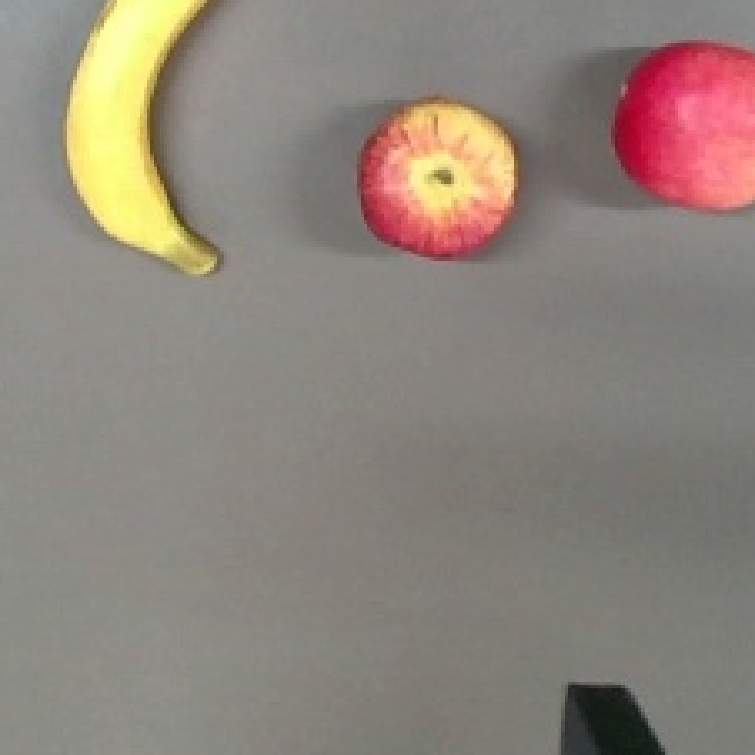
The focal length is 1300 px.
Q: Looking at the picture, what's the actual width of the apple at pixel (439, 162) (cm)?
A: 7 cm.
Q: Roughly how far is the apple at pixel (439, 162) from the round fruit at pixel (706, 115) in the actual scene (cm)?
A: 11 cm.
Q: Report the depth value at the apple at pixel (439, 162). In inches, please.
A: 22 in.
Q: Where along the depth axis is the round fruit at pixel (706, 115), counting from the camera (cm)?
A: 55 cm.
